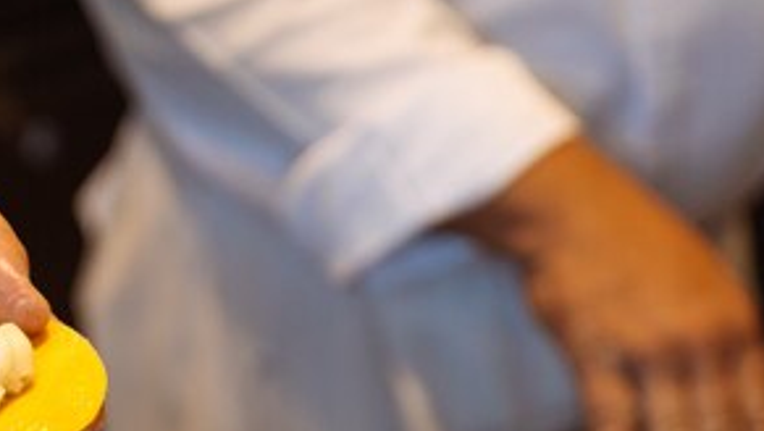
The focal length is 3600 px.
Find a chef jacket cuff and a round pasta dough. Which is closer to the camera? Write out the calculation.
Chef jacket cuff: pixel (421, 161), depth ~ 193.8 cm
Round pasta dough: pixel (1, 427), depth ~ 121.7 cm
Comparison: 121.7 < 193.8
Answer: round pasta dough
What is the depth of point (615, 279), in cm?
189.3
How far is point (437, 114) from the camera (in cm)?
192.6
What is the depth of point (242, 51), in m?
1.985
